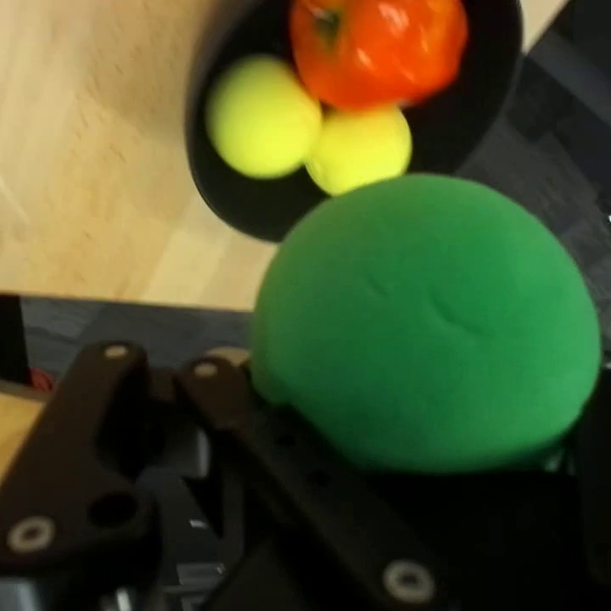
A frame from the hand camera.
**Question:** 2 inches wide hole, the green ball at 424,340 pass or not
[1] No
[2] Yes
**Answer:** [1]

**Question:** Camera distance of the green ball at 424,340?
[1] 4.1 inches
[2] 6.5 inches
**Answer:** [1]

